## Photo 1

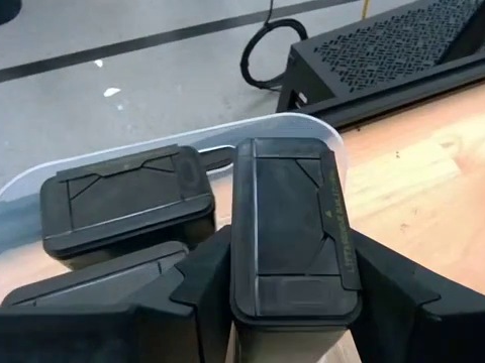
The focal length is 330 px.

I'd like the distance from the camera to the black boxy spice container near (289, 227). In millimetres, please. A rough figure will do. It's roughly 85 mm from the lens.
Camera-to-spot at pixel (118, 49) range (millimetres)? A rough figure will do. Roughly 1404 mm.
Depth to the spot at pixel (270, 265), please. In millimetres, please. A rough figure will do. The spot at pixel (270, 265) sits about 80 mm away.
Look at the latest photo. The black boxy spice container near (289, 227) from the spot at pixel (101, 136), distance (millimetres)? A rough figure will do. ~1243 mm
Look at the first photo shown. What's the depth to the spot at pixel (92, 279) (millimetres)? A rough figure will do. Maybe 96 mm.
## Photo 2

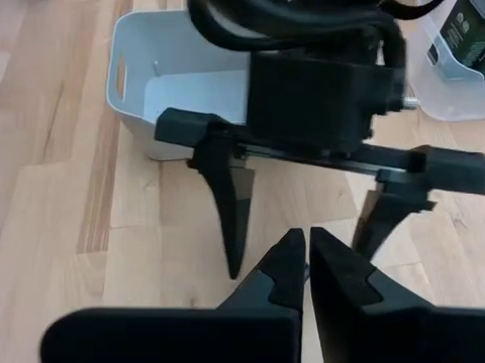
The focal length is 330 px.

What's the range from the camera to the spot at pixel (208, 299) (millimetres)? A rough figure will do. Depth: 276 mm.
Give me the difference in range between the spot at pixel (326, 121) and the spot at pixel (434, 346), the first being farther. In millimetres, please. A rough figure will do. Roughly 88 mm.
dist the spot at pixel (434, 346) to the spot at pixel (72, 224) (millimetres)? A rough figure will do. I'd say 331 mm.
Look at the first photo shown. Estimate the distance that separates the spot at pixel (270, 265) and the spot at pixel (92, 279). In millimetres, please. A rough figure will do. My estimate is 54 mm.
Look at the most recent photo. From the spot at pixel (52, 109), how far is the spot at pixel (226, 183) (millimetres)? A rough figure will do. Looks like 293 mm.
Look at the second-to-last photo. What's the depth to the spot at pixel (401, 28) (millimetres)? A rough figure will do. Its depth is about 732 mm.
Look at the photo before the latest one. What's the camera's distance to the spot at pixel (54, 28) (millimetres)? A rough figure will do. About 1445 mm.
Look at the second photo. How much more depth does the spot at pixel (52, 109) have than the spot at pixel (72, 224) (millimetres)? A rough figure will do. My estimate is 71 mm.
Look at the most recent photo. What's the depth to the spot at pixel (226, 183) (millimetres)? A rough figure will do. The camera is 190 mm from the spot at pixel (226, 183).
